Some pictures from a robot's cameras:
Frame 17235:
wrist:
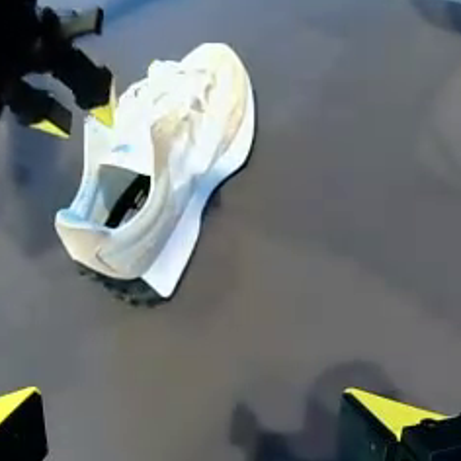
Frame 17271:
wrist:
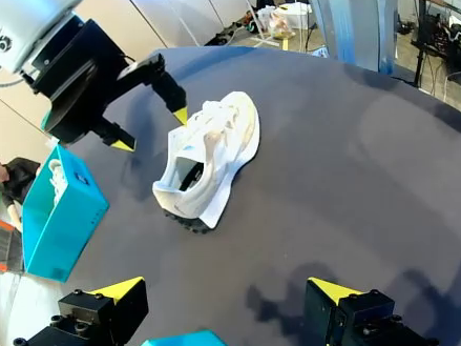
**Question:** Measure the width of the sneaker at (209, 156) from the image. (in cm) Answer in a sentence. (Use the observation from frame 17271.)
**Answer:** Width-wise, the sneaker at (209, 156) comes in at 13.7 cm.

